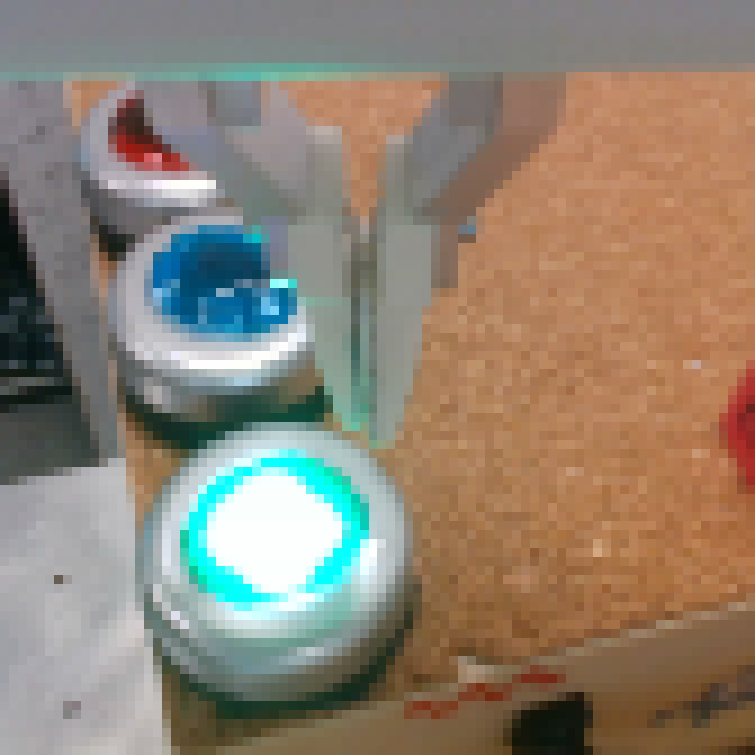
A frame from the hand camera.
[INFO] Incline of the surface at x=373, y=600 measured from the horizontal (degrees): 39°
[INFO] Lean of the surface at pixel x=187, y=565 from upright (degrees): 73°
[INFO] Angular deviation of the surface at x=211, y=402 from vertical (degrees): 5°
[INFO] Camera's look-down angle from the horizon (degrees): 53°
